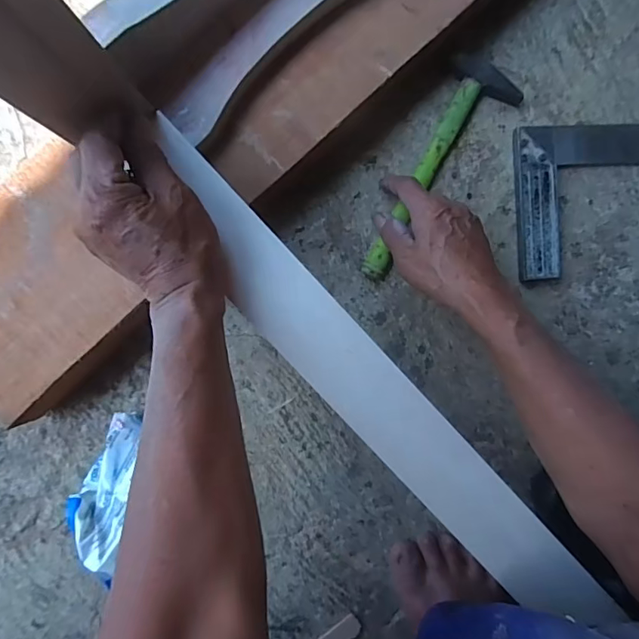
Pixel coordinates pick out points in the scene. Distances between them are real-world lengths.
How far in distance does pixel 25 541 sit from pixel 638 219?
28.16 inches

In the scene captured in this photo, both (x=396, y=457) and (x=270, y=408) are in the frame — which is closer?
(x=396, y=457)

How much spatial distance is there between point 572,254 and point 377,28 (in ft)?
0.96

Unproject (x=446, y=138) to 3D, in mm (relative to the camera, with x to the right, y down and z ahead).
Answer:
(128, -179, 455)

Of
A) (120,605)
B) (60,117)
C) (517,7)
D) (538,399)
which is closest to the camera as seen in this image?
(120,605)

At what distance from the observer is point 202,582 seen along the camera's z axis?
0.833ft

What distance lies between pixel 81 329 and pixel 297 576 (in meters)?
0.33

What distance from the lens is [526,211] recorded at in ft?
1.53

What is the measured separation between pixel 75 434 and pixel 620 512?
0.49 meters

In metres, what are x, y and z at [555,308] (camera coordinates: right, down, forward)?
(0.253, -0.011, 0.477)

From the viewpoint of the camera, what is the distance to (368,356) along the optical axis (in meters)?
0.37

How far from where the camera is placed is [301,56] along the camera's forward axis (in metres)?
0.40

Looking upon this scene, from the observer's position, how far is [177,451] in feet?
0.92

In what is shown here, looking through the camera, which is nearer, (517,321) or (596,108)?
(517,321)

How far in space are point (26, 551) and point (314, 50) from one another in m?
0.55

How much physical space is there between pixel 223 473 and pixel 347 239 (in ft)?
0.90

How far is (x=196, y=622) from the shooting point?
24.4 cm

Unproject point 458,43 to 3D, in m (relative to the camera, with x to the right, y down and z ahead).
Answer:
(0.139, -0.273, 0.455)

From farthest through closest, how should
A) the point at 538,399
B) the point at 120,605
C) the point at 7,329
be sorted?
the point at 7,329 → the point at 538,399 → the point at 120,605

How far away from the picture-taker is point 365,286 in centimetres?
47.6

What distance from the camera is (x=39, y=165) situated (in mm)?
410

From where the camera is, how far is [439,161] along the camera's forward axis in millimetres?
460

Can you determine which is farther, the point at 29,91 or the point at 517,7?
the point at 517,7
